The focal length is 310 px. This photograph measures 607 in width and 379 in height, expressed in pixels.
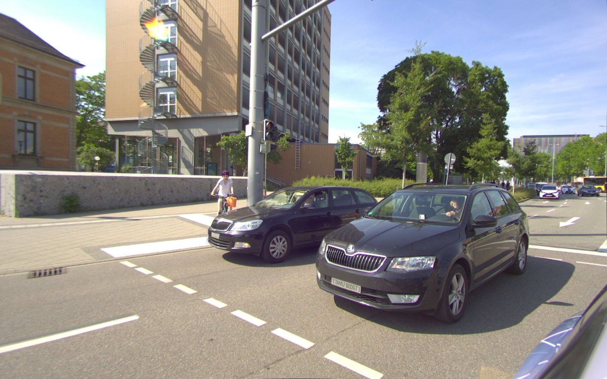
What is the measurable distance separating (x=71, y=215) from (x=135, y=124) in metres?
29.6

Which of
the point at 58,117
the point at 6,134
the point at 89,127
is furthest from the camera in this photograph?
the point at 89,127

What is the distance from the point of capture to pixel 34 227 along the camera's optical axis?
854 cm

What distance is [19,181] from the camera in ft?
32.7

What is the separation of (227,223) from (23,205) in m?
8.48

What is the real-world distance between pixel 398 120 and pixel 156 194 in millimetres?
11721

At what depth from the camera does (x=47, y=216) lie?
10.3 metres

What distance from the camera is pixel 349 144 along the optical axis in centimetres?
2829

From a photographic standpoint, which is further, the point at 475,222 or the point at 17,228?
the point at 17,228

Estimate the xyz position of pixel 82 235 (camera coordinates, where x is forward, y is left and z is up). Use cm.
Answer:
(789, 546, -119)

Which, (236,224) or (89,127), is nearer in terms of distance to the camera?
(236,224)

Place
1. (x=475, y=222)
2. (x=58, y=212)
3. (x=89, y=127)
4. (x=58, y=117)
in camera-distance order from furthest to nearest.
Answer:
(x=89, y=127) → (x=58, y=117) → (x=58, y=212) → (x=475, y=222)

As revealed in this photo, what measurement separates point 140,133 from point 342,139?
23.9m

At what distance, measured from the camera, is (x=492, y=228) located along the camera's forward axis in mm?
4006

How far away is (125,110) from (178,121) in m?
7.20

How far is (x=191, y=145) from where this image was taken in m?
34.5

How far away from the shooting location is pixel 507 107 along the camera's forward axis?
126 feet

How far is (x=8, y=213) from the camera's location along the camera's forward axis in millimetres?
10087

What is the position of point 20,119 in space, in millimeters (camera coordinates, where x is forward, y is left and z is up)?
(24441, 21744, 4998)

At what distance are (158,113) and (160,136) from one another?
8.54ft

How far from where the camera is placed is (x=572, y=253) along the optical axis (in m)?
6.65

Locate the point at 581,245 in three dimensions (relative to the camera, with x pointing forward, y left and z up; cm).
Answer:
(752, -676, -137)

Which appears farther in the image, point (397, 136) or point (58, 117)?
point (58, 117)
